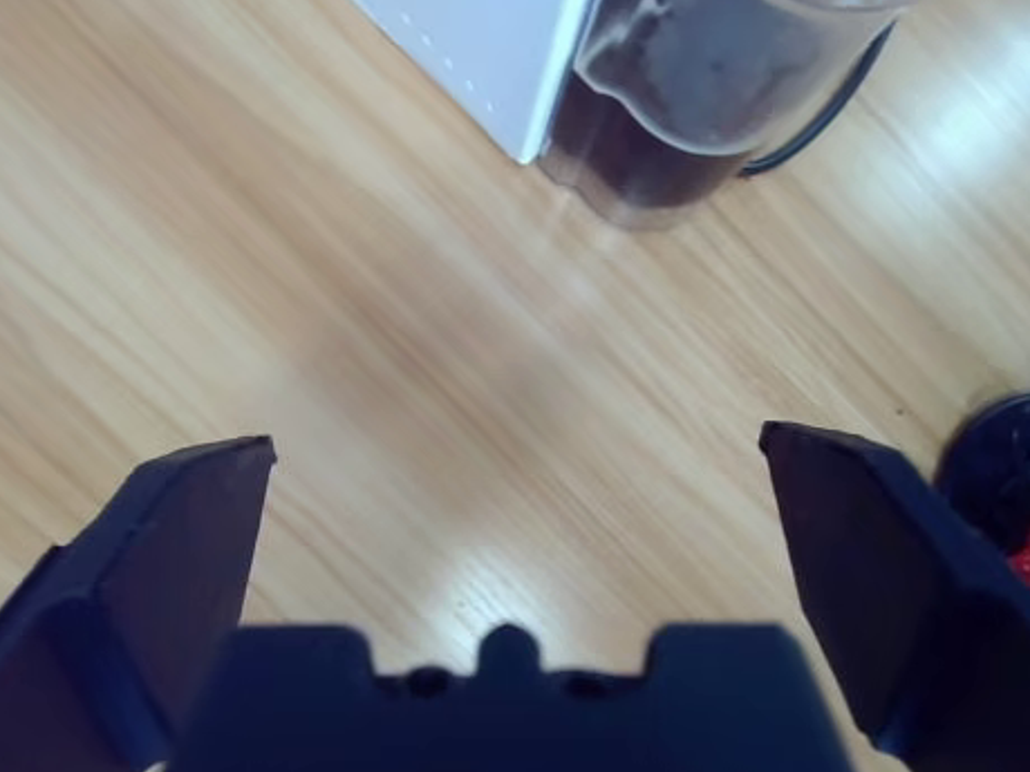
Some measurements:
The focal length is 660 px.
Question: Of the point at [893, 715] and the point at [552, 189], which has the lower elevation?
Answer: It's the point at [552, 189].

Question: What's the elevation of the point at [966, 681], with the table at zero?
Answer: Its height is 21.8 centimetres.

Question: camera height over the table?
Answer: It's 28.8 centimetres up.

